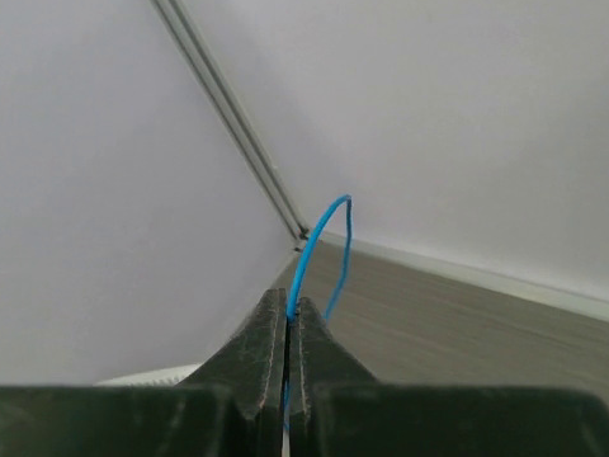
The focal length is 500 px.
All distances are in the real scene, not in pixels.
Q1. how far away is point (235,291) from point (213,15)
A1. 46.8 centimeters.

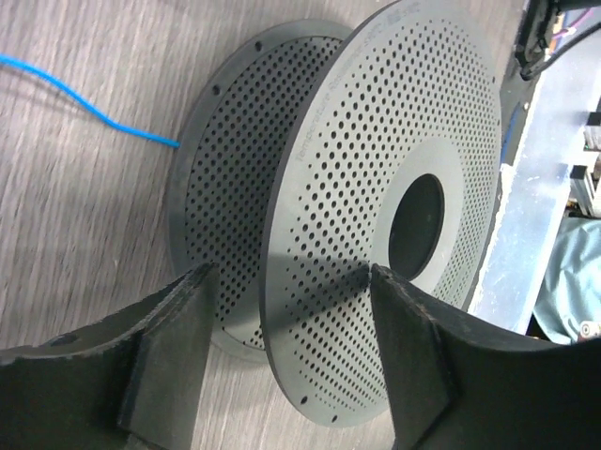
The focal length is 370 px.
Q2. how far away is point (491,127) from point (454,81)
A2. 6.2 centimeters.

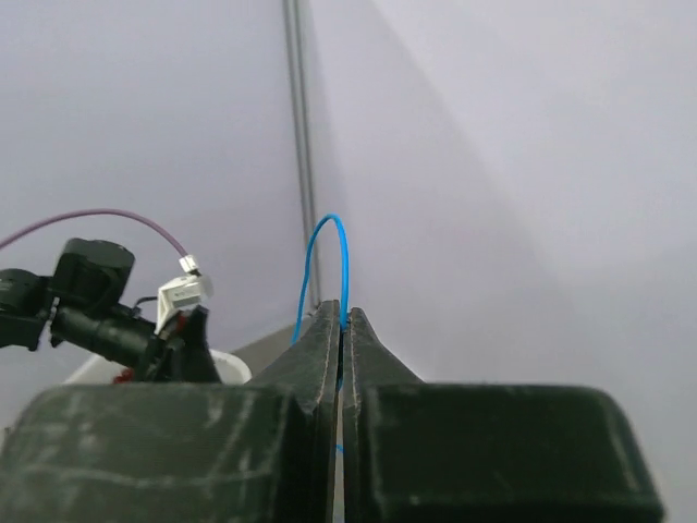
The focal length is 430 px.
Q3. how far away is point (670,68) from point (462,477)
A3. 54.3 centimeters.

